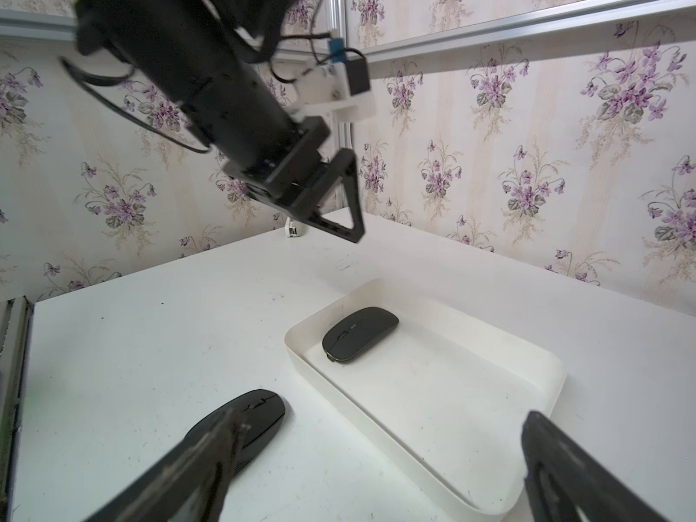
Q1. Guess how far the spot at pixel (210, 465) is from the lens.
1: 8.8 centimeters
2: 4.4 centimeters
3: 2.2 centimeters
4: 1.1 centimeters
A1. 1

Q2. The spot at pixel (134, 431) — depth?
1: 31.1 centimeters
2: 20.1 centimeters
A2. 1

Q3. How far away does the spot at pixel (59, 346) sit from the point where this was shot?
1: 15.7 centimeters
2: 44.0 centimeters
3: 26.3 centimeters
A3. 2

